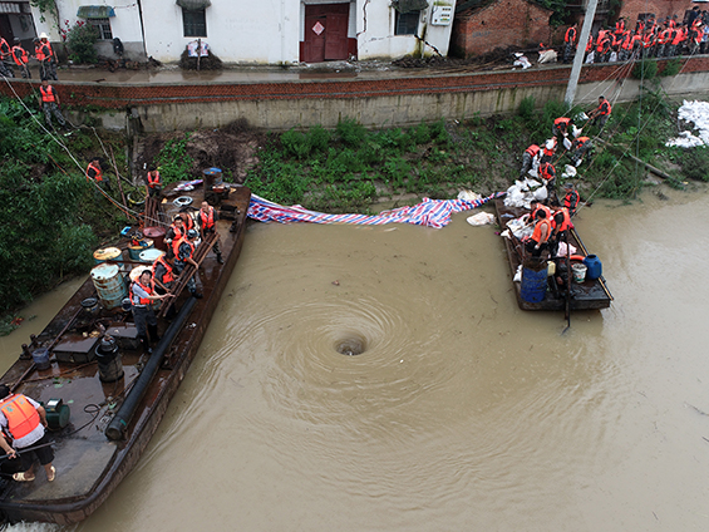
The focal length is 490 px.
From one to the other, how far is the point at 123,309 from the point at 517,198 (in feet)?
32.1

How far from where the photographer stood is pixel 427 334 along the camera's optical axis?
8.76m

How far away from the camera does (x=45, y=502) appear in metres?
5.22

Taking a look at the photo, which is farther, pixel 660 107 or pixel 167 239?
pixel 660 107

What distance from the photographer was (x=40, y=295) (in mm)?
9129

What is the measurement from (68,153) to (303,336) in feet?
25.7

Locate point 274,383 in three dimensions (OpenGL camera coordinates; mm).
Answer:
(-1257, -1834, -7653)

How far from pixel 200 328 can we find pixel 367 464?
349 centimetres

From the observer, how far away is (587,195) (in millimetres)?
13919

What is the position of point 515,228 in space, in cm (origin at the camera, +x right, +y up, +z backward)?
(374, 86, -1151)

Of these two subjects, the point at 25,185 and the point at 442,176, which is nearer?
the point at 25,185

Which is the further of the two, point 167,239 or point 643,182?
point 643,182

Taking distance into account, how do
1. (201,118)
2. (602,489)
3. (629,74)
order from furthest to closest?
(629,74), (201,118), (602,489)

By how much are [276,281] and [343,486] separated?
4.68m

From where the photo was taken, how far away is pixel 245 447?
21.9 ft

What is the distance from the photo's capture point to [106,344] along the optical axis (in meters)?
6.36

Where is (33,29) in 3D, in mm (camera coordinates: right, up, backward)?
(-11340, 8350, -17110)

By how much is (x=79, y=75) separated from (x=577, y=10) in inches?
694

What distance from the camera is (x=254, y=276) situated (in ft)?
33.2

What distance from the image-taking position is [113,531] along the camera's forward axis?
18.5 ft

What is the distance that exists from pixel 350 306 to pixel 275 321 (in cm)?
145

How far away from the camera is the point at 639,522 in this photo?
6.00 meters

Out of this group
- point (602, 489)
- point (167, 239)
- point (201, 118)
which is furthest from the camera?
point (201, 118)
